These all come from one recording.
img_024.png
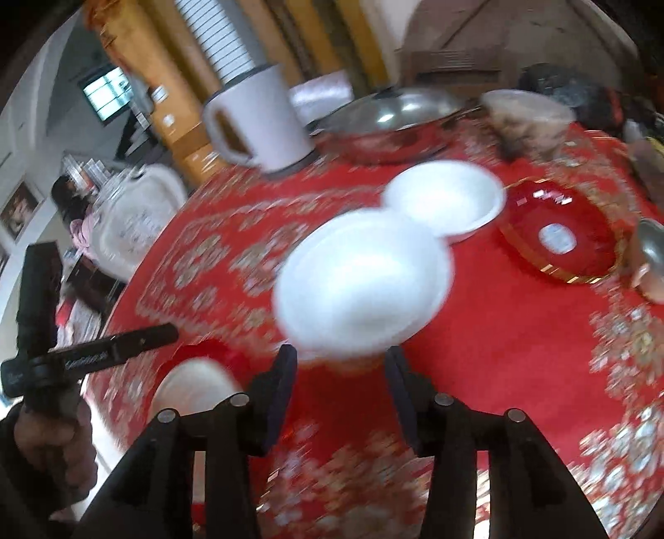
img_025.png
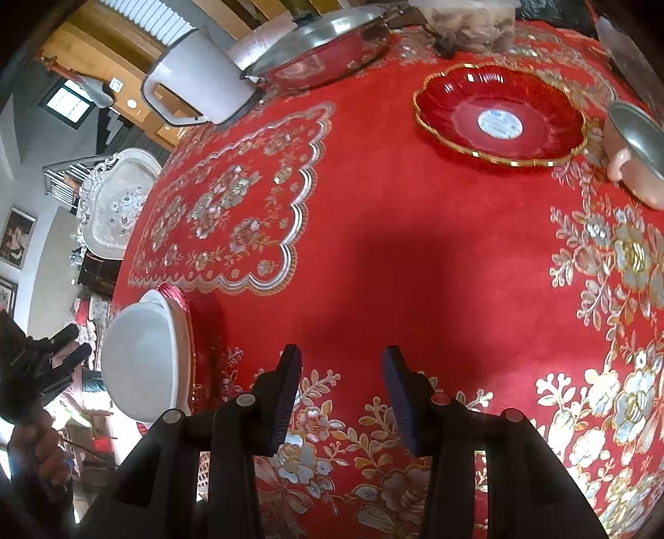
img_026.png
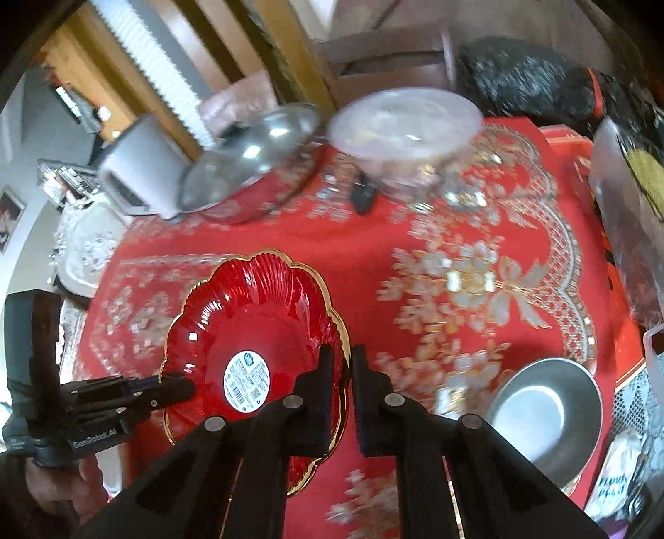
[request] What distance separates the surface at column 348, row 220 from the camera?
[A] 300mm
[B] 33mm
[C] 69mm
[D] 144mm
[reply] A
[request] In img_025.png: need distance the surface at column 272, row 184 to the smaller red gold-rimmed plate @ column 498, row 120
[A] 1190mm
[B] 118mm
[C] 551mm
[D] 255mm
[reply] D
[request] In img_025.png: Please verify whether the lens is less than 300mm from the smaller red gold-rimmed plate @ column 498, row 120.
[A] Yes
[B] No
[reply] A
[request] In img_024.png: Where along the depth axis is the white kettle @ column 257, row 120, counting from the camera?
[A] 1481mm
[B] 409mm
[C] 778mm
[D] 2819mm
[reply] B
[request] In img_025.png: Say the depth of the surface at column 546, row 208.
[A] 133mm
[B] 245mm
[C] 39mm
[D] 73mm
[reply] A
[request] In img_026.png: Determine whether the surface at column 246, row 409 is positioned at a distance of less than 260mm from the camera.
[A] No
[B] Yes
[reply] B
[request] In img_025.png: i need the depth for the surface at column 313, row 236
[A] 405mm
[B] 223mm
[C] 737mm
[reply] B
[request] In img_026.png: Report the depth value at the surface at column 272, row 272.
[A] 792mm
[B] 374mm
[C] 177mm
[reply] C
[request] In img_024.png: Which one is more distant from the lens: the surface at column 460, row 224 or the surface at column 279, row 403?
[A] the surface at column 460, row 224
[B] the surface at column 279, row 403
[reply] A
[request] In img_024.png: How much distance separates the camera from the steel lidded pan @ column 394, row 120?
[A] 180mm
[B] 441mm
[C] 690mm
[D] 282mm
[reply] B
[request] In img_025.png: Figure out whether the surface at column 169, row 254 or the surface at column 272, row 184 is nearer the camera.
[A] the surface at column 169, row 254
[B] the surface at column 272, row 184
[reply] B
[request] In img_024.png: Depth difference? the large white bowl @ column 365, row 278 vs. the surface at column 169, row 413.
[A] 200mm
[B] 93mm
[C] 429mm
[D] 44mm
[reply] A
